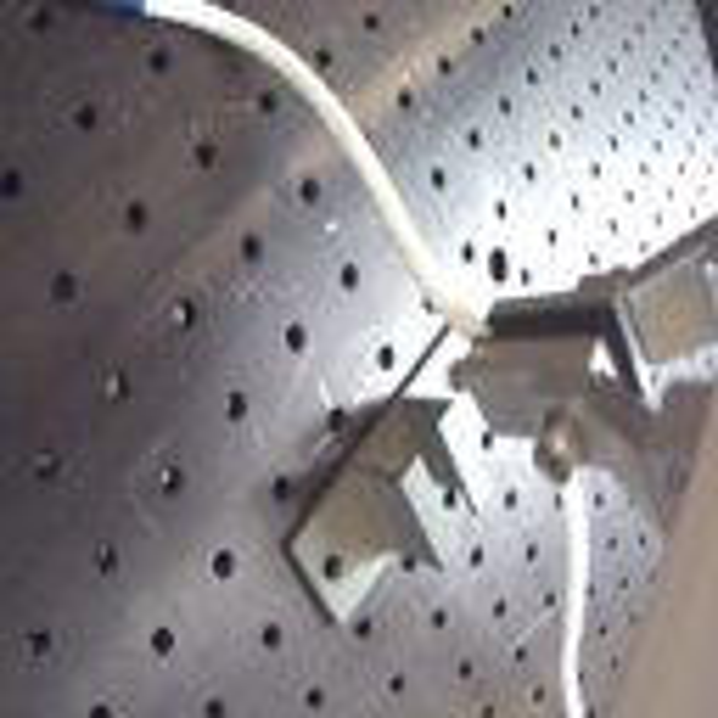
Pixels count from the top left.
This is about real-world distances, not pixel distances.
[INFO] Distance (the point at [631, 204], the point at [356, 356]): 7.5in
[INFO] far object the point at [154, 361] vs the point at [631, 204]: The point at [631, 204]
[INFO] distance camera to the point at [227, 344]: 6.5in
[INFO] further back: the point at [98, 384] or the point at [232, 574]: The point at [232, 574]
